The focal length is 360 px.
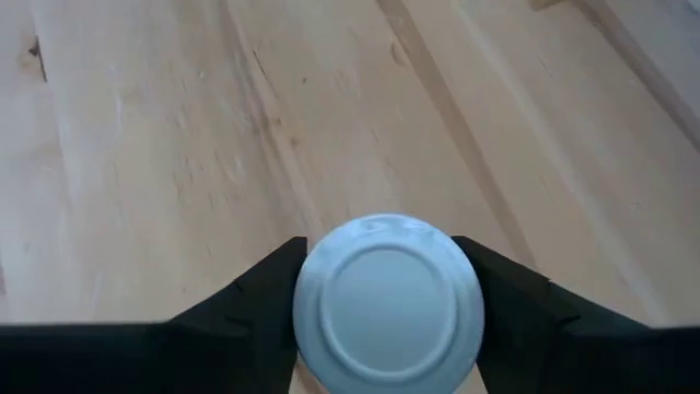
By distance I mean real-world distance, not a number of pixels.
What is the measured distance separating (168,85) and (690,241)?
0.312m

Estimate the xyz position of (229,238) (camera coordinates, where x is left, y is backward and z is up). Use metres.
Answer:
(0.066, -0.196, -0.024)

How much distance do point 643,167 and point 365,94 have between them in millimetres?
163

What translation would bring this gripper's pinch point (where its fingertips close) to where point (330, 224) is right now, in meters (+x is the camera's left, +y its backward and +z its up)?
(0.020, -0.087, 0.002)

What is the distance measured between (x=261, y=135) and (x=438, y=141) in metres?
0.104

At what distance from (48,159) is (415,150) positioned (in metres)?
0.221

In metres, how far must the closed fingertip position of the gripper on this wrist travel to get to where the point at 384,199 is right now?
0.091

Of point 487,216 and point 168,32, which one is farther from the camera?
point 168,32

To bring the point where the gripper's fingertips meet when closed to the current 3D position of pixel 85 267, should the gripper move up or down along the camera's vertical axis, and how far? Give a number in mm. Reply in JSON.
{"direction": "down", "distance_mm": 22}

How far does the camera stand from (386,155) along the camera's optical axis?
8.04 inches

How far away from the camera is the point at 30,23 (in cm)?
24.1

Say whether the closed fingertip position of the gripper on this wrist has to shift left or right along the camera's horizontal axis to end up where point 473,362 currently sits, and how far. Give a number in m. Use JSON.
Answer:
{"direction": "right", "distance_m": 0.017}

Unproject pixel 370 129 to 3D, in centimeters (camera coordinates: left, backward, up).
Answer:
(-1.3, -20.9, 3.8)

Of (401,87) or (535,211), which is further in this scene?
(401,87)

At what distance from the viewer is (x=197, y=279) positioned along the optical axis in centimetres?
19.1

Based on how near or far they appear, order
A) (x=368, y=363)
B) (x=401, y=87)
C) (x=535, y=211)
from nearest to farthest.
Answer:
(x=368, y=363) < (x=535, y=211) < (x=401, y=87)

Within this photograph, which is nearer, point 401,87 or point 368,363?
point 368,363

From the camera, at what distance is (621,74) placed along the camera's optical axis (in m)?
0.212

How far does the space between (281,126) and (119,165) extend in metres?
0.100

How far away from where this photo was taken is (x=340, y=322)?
0.078m

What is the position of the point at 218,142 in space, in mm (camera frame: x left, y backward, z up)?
(77, -211, 31)

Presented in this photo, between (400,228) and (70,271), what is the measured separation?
203 mm

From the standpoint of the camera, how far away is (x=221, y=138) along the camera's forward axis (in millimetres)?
212

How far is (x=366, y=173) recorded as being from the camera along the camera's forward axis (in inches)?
7.96

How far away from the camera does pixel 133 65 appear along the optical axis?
22.8cm

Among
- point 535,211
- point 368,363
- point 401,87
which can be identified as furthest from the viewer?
point 401,87

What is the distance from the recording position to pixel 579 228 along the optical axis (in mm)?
190
